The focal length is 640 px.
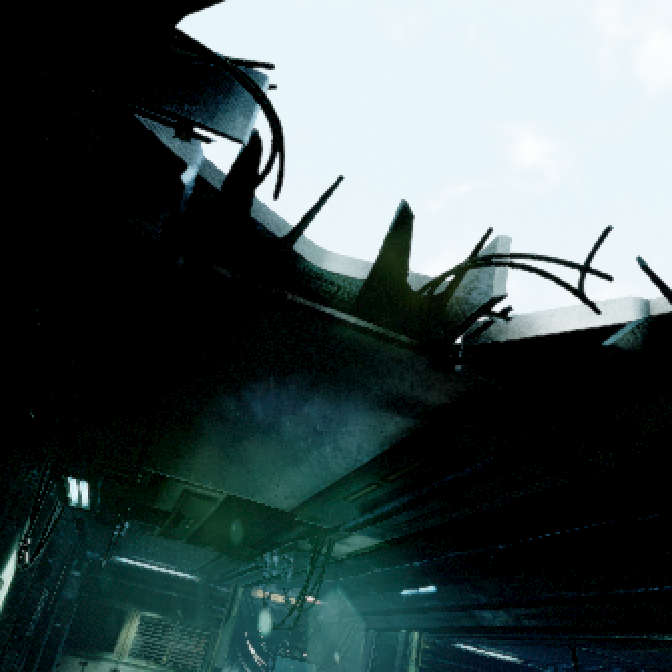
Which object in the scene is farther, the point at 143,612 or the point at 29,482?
the point at 143,612

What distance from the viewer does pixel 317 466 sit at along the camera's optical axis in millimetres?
4465

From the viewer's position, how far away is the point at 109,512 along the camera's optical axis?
7.66 m

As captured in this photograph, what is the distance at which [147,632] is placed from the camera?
36.9 feet

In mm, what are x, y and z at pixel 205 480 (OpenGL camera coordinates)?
(-1119, -1254, -5486)

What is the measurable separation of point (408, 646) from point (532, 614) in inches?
182

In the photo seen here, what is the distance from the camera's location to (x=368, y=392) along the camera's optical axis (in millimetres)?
3208

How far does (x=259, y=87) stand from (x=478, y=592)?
31.5ft

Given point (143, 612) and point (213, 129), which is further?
point (143, 612)

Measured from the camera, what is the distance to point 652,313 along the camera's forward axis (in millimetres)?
2414

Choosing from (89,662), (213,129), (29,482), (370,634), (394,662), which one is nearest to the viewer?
(213,129)

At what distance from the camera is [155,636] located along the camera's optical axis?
11.4m

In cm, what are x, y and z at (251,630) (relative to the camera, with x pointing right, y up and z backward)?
(-201, -709, -1508)

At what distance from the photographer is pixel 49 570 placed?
10.1 meters

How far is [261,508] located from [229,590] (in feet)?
22.9

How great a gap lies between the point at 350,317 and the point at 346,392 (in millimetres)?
717

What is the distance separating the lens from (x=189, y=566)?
36.6 feet

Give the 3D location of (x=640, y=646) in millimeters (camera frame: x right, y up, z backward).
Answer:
(4112, -4207, -8382)

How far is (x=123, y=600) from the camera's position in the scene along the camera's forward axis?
11.4 meters

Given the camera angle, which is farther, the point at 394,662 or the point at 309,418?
the point at 394,662

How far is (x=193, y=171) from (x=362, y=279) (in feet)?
2.74

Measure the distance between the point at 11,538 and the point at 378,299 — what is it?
4.46 metres

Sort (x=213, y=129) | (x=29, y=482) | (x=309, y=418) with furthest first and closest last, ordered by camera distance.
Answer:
(x=29, y=482) > (x=309, y=418) > (x=213, y=129)
